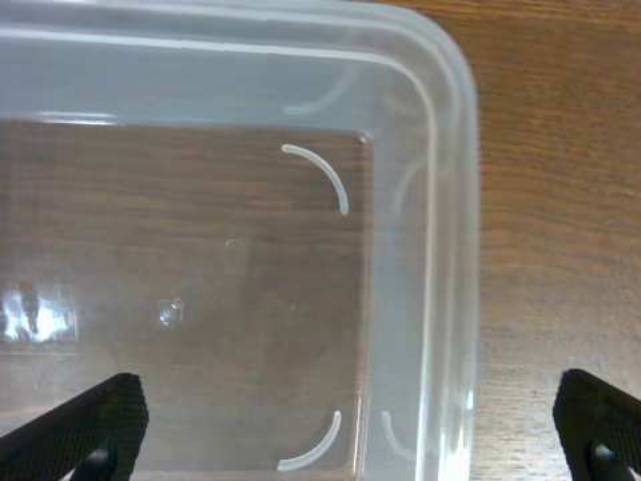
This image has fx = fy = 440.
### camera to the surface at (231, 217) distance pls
19.3 cm

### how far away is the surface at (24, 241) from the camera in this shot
19.7 cm

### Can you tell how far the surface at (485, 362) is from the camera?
19.7 cm

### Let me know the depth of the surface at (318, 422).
20.1 cm

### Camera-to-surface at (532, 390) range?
19.8 cm

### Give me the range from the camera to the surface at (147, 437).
20.5 cm

